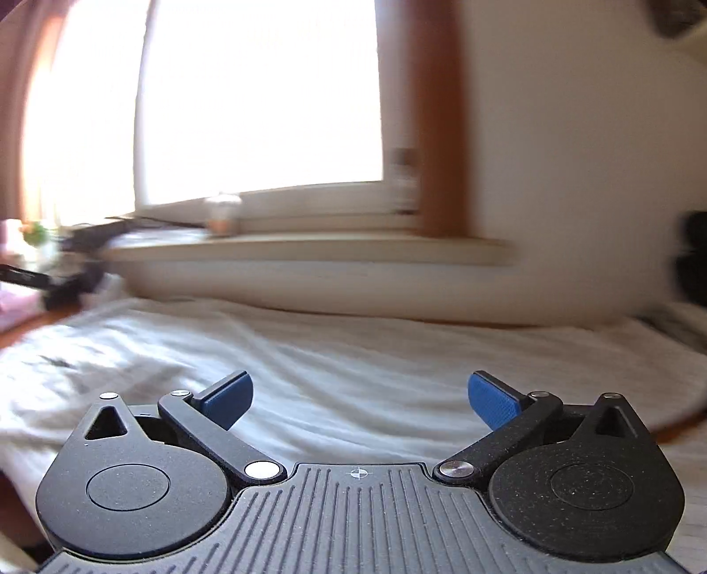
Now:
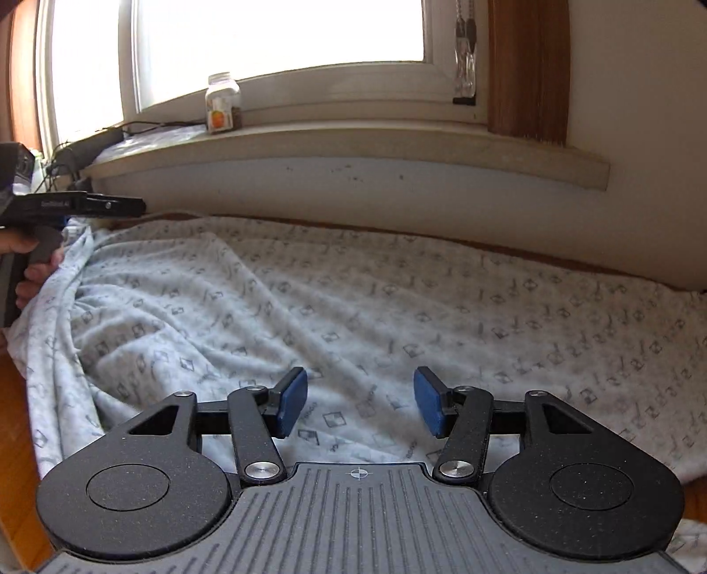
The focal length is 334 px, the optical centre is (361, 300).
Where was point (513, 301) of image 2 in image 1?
[451, 354]
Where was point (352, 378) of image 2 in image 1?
[336, 394]
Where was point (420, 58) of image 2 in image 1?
[379, 178]
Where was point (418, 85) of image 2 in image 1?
[376, 201]
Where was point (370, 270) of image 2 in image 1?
[345, 340]
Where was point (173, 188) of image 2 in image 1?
[178, 280]
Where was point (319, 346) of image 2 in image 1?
[313, 379]
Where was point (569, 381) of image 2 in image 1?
hidden
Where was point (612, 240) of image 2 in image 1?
[530, 302]
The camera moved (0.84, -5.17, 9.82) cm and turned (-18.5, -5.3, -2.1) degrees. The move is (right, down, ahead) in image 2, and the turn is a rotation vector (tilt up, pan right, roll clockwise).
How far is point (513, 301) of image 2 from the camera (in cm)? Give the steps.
Same point in image 1: (451, 354)
Lens distortion: too large to triangulate
Estimated depth ≈ 22.6 cm
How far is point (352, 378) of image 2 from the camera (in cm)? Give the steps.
Same point in image 1: (336, 394)
Lens distortion: small
With the camera's turn undone = (336, 394) rotated by (18.5, 5.3, 2.1) degrees = (366, 283)
Parallax in y = 283 − 378 = -95 px
Pixels from centre = 283 − 300 = -17 px
Depth = (focal length × move down − pixels from centre × move ahead) / parallax = (334 × (-5.17) − (-17) × 9.82) / (-95) = (-1726.78 − (-166.94)) / (-95) = -1559.84 / (-95) = 16.4 cm
